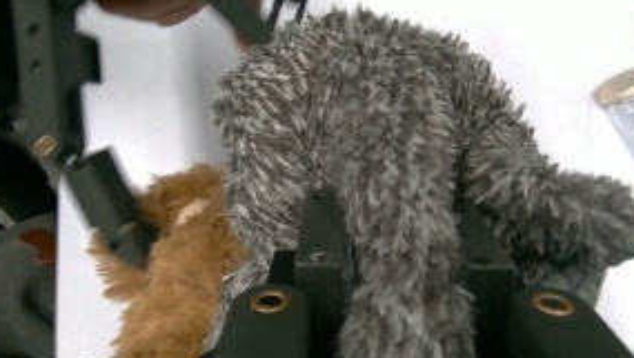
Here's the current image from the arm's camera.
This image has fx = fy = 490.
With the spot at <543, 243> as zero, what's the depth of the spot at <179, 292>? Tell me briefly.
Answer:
That's about 4.3 centimetres.
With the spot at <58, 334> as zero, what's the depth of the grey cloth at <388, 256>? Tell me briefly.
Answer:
That's about -16.8 centimetres.
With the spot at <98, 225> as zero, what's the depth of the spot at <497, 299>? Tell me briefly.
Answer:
That's about -8.1 centimetres.
